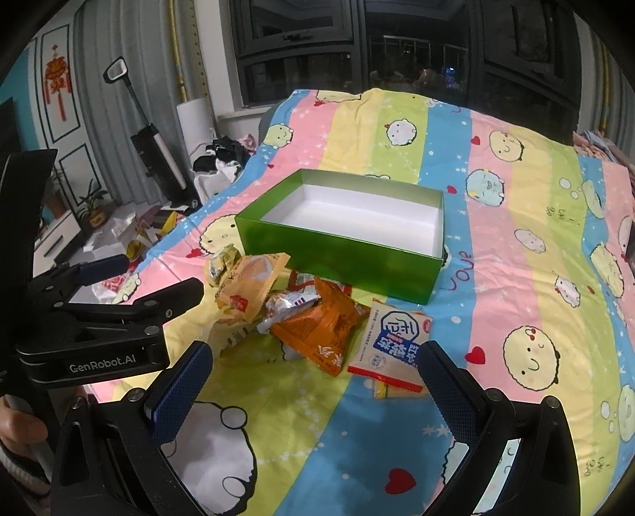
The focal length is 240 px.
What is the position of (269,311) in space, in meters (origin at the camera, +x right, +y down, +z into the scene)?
(-0.047, 0.040, 0.243)

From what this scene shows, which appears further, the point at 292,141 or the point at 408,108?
the point at 292,141

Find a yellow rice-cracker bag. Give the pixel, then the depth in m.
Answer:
(249, 286), 0.248 m

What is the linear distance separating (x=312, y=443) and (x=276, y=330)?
0.115 meters

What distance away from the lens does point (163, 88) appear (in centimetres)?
88.9

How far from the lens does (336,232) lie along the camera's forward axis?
15.68 inches

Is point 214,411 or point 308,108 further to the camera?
point 308,108

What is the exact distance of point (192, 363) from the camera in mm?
84

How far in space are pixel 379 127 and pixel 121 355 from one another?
634 millimetres

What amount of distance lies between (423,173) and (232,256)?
467 mm

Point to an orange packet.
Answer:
(321, 330)

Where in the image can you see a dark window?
(397,48)

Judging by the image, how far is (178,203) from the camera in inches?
49.85

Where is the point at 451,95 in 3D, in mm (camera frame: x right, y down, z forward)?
(671, -866, 830)

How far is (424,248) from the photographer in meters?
0.353

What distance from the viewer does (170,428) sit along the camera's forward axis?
0.060m

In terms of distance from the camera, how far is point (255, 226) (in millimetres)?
307

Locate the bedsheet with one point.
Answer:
(516, 278)

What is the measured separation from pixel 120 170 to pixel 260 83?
1360 mm

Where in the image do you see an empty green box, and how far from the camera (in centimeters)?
[341,258], 28.2 centimeters

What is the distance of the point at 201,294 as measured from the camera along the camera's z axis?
0.476 ft

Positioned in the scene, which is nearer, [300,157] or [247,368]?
[247,368]
